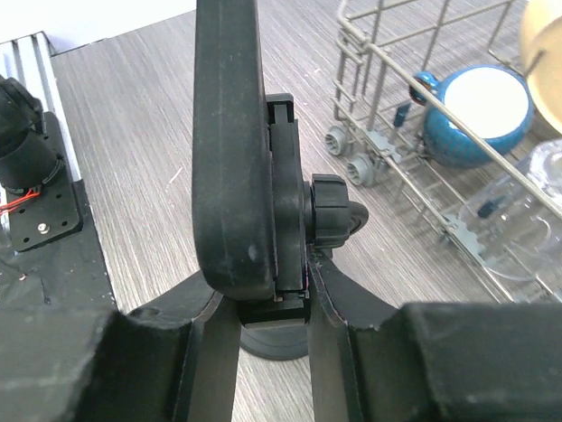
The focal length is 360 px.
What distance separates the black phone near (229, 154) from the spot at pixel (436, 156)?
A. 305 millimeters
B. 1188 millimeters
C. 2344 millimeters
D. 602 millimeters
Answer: A
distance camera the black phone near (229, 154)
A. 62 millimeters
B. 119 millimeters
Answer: A
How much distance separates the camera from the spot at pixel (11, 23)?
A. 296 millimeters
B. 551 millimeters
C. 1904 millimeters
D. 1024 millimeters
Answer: B
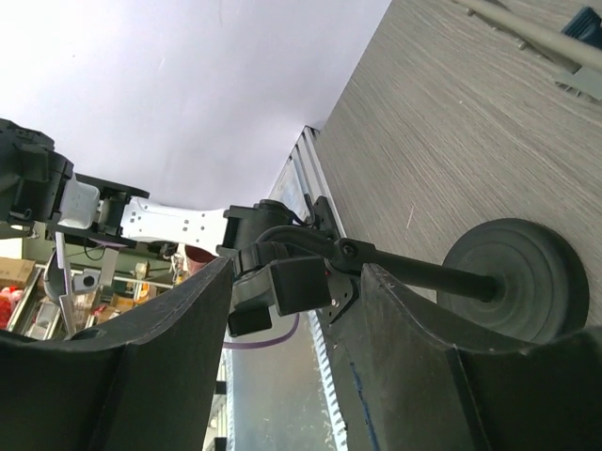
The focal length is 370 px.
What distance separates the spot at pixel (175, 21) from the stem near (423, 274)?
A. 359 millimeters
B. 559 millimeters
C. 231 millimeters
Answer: B
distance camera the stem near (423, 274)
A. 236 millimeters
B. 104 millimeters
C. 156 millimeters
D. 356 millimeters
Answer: A
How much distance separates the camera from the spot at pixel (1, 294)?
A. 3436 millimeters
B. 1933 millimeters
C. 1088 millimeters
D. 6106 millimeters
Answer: A
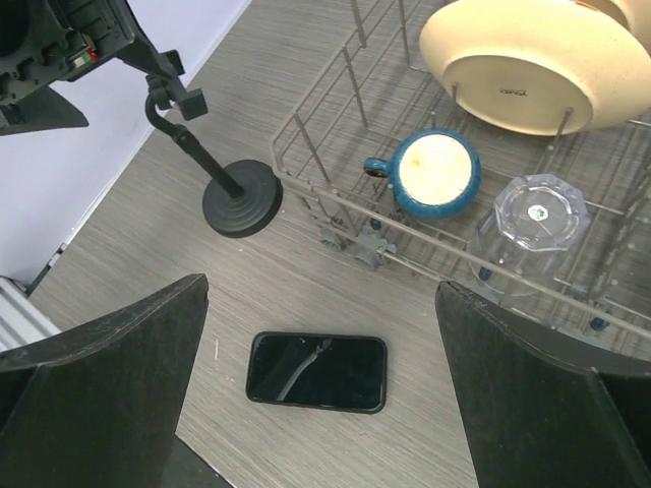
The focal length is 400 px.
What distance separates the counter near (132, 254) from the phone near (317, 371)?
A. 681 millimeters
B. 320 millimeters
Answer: B
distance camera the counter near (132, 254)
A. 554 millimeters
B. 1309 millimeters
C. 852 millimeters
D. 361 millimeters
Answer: A
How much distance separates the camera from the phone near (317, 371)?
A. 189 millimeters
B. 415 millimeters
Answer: B
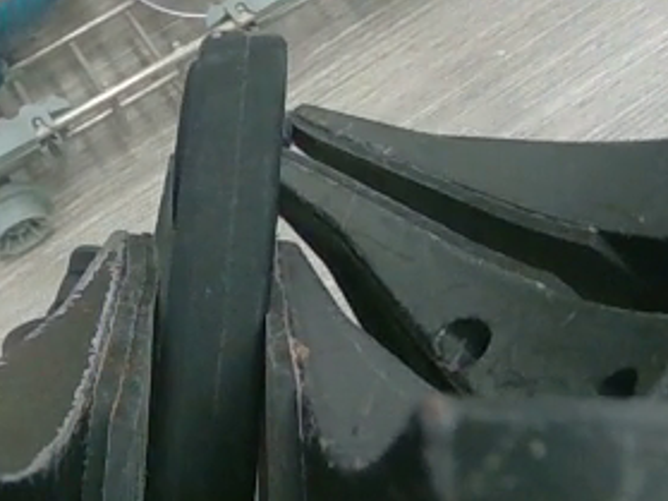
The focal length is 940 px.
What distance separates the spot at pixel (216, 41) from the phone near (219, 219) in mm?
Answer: 25 millimeters
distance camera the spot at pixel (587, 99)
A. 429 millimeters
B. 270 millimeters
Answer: A
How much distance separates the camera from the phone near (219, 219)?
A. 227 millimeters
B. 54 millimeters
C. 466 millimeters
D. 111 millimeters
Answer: D
